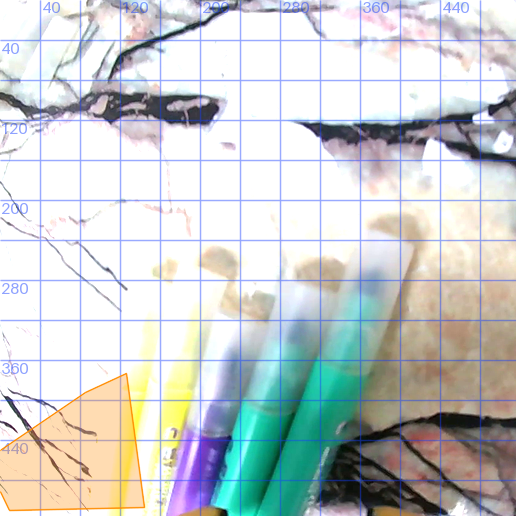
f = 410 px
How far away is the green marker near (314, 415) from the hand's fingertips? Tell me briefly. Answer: 2.2 centimeters away.
